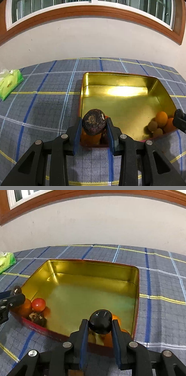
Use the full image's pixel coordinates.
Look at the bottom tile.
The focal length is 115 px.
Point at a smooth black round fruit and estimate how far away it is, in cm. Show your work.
Location: (100, 321)
Edges: (100, 309), (100, 334)
Apparent span = 334 - 309 = 25 px
Actual span: about 2.6 cm
Depth = focal length * actual span / apparent span = 115 * 2.6 / 25 = 12.0 cm
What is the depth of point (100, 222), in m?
0.472
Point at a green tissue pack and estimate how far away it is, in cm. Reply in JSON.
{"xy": [3, 265], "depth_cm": 35.8}
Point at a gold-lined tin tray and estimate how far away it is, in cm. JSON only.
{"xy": [92, 269], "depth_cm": 27.1}
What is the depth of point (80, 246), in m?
0.435
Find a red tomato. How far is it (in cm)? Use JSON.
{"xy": [38, 304], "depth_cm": 20.7}
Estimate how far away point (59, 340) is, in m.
0.170
